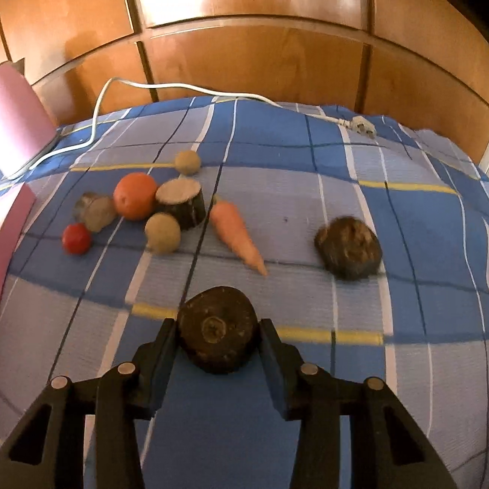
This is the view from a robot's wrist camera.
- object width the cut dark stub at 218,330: 1.5 inches
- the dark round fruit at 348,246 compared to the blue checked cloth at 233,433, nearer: the blue checked cloth
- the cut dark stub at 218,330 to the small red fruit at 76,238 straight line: 5.3 inches
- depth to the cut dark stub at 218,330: 4.2 inches
